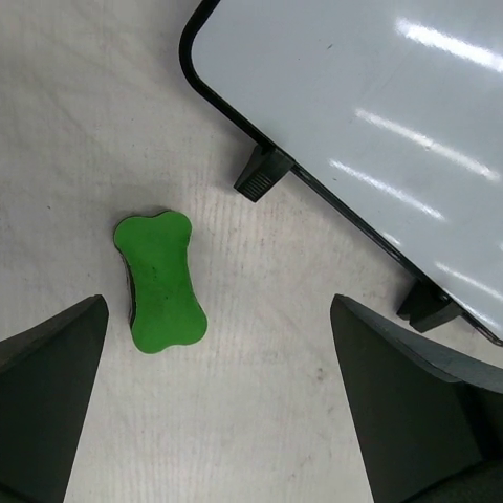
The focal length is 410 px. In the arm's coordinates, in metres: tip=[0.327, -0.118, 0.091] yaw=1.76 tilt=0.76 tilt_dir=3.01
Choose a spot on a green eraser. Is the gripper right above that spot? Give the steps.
Green eraser: at (168, 314)
Where the gripper would land: (184, 271)
Offset right in the image ≈ -0.009 m
Offset up in the image ≈ -0.022 m
Image right, in the arm's axes = (cos(yaw), sin(yaw)) = (cos(1.76), sin(1.76)) = (-0.188, 0.982)
Image up, in the arm's axes = (-sin(yaw), cos(yaw)) = (-0.982, -0.188)
Move = offset right · image right + offset up · image up = -0.009 · (-0.188, 0.982) + (-0.022) · (-0.982, -0.188) = (0.023, -0.005) m
Goal = tip + move = (0.327, -0.118) + (0.023, -0.005) = (0.350, -0.123) m
Length of the move = √(0.023² + (-0.005)²) = 0.024 m
Lined up (within 0.02 m)? 0.024 ≥ 0.02, so no
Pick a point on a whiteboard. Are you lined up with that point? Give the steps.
Whiteboard: at (414, 105)
Where the gripper would land: (184, 271)
Offset right in the image ≈ 0.097 m
Offset up in the image ≈ 0.078 m
Image right, in the arm's axes = (cos(yaw), sin(yaw)) = (cos(1.76), sin(1.76)) = (-0.188, 0.982)
Image up, in the arm's axes = (-sin(yaw), cos(yaw)) = (-0.982, -0.188)
Move = offset right · image right + offset up · image up = 0.097 · (-0.188, 0.982) + 0.078 · (-0.982, -0.188) = (-0.095, 0.081) m
Goal = tip + move = (0.327, -0.118) + (-0.095, 0.081) = (0.232, -0.037) m
Length of the move = √((-0.095)² + 0.081²) = 0.125 m
Lined up (within 0.02 m)? 0.125 ≥ 0.02, so no
